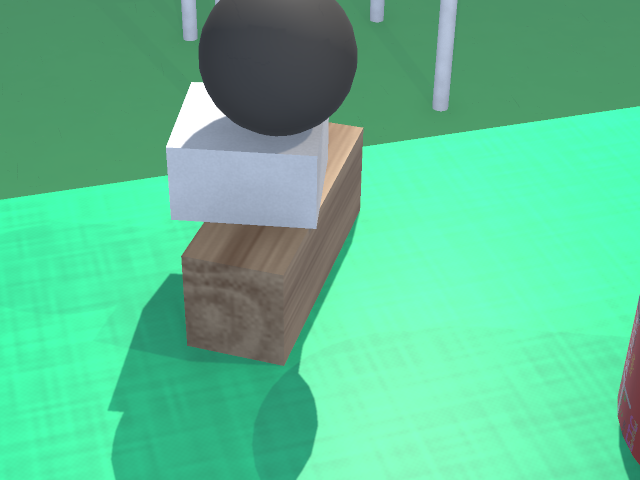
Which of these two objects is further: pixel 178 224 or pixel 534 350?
pixel 178 224

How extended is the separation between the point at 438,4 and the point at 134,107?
73.3 cm

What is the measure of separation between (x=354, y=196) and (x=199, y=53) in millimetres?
90

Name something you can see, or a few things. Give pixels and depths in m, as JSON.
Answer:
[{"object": "ball", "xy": [277, 62], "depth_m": 0.294}]

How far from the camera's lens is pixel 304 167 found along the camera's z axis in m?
0.316

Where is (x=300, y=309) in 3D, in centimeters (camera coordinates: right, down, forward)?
(-0.6, 2.0, 33.5)

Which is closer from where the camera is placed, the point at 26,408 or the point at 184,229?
the point at 26,408

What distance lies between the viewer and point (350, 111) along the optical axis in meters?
2.044

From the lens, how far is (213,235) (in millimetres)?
324

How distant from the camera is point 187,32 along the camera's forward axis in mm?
2256

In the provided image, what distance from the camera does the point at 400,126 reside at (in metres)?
2.002

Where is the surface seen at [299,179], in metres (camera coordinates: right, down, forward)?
(-0.006, -0.016, 0.318)

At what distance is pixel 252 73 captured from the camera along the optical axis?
0.295 m

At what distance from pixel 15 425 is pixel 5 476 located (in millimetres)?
18

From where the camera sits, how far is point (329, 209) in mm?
348

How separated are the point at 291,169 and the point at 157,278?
6.8cm

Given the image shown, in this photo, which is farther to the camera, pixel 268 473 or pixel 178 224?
pixel 178 224

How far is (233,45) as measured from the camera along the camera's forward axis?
296mm
